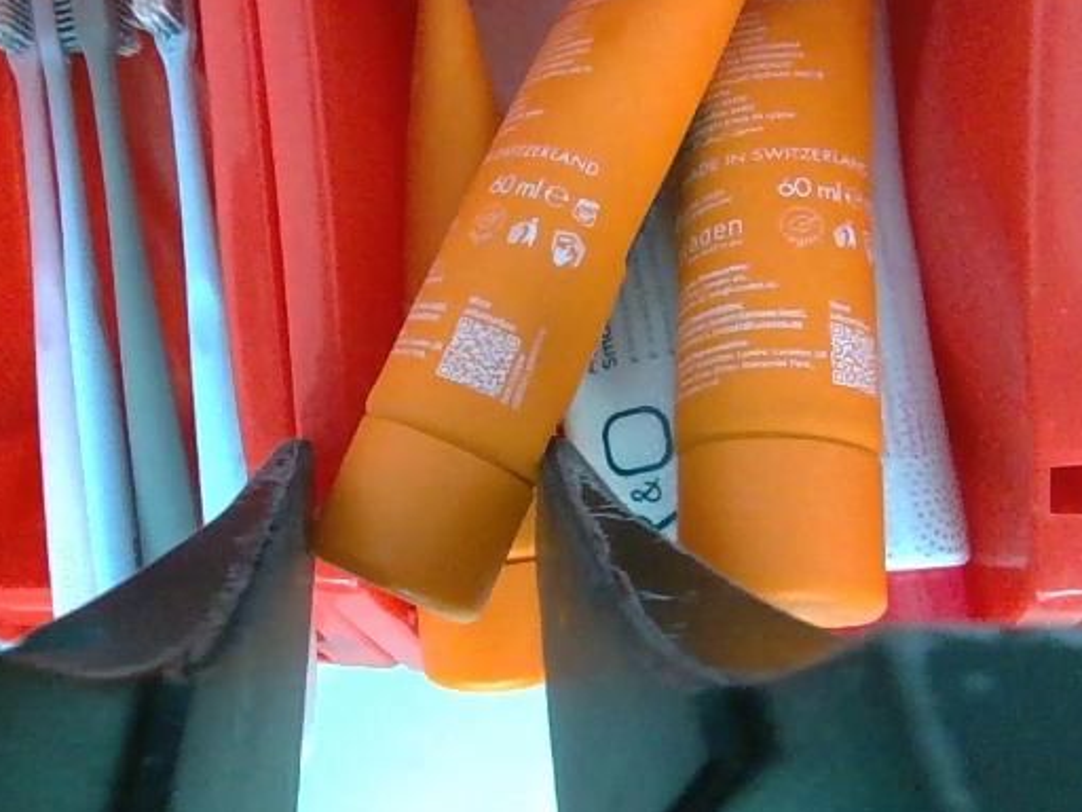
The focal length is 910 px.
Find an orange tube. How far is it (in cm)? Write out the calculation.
Pixel: (506, 318)
Edge pixels: (481, 168), (634, 233)
Apparent span = √((634 − 481)² + (233 − 168)²) = 166 px
Physical span ≈ 2.5 cm
Depth = focal length × physical span ÷ apparent span = 910 × 2.5 ÷ 166 = 13.7 cm
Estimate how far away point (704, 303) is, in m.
0.139
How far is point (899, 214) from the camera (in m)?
0.158
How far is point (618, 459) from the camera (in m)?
0.155
